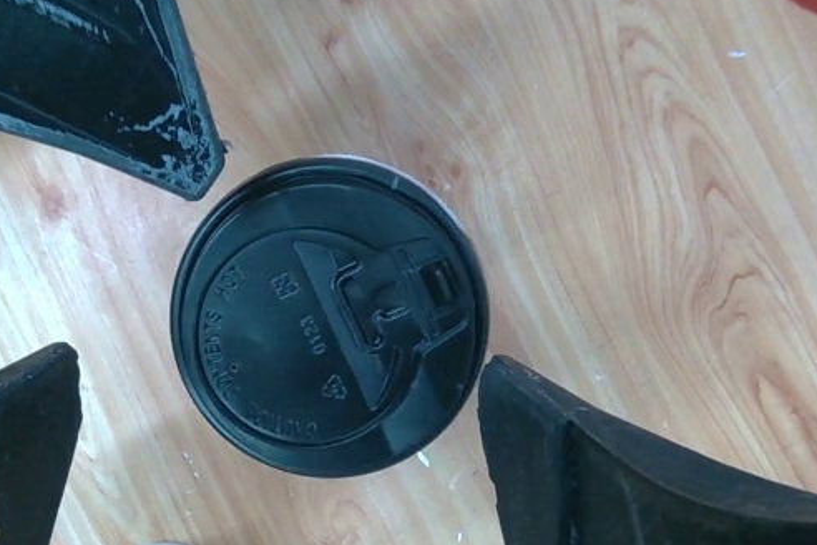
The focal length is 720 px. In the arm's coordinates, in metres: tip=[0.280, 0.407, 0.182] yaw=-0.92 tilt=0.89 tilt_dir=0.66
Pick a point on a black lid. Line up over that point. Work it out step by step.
Black lid: pixel (331, 313)
Where the gripper would land: (288, 345)
Offset right in the picture ≈ 0.012 m
Offset up in the picture ≈ 0.009 m
Picture right, in the arm's axes = (cos(yaw), sin(yaw)) = (cos(-0.92), sin(-0.92)) = (0.606, -0.796)
Picture up, in the arm's axes = (-sin(yaw), cos(yaw)) = (0.796, 0.606)
Move = offset right * picture right + offset up * picture up = 0.012 * (0.606, -0.796) + 0.009 * (0.796, 0.606) = (0.014, -0.004) m
Goal = tip + move = (0.280, 0.407) + (0.014, -0.004) = (0.294, 0.403) m
Length of the move = sqrt(0.014^2 + (-0.004)^2) = 0.015 m
Already lined up (within 0.02 m)? 0.015 < 0.02, so yes
